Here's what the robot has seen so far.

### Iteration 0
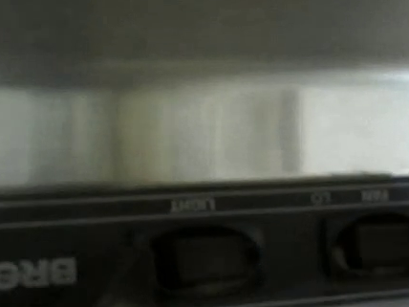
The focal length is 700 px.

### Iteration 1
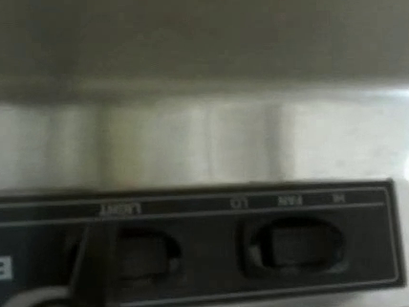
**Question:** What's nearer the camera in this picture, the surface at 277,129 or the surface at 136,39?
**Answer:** The surface at 136,39


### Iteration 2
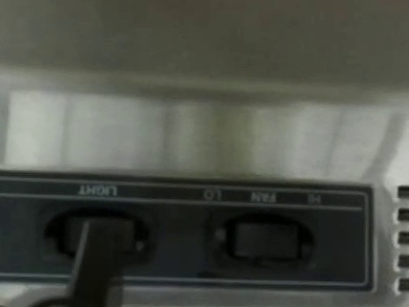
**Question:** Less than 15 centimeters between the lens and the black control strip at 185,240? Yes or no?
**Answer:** No

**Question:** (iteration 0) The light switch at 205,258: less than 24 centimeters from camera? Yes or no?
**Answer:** Yes

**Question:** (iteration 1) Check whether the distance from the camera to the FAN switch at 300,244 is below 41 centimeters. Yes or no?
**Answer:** Yes

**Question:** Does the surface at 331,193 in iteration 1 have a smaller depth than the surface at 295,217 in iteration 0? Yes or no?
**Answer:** No

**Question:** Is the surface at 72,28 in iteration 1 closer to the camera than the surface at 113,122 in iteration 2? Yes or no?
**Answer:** Yes

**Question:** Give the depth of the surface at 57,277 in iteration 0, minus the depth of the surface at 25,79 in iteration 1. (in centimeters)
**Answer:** -2 centimeters

